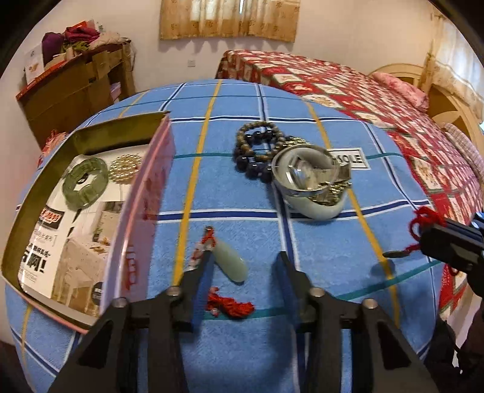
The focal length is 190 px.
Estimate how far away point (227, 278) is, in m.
0.118
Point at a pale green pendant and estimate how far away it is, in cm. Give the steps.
Location: (232, 265)
Edges: (220, 268), (237, 254)
Size in the image = sqrt((237 - 220)^2 + (268 - 254)^2) = 22 px
Physical size ≈ 1.5 cm
Depth = focal length * physical size / size in the image = 190 * 1.5 / 22 = 13.0 cm
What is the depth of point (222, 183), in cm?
16.9
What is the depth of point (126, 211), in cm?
9.2
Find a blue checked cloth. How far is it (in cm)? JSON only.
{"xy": [256, 354], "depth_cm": 8.5}
